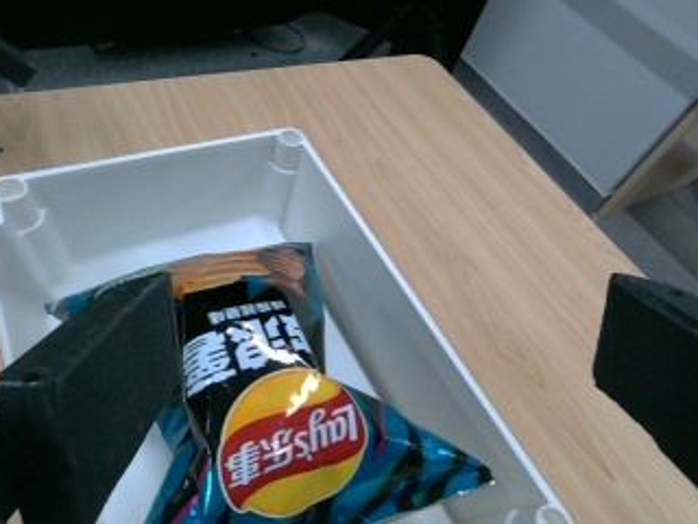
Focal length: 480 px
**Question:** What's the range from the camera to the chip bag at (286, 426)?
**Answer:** about 0.180m

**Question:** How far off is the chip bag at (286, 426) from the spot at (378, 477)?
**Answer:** about 0.048m

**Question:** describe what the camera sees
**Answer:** A blue and black Lay's bag lies in a white plastic bin on a wooden table, with dark gripper fingers at the left and right edges.

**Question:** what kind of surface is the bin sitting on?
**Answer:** A light wood-grain tabletop.

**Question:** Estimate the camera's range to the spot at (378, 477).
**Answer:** about 0.196m

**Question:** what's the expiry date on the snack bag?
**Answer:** Can't tell, no expiry date is visible in this view.

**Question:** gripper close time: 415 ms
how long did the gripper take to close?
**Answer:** The gripper took 415 ms to close.

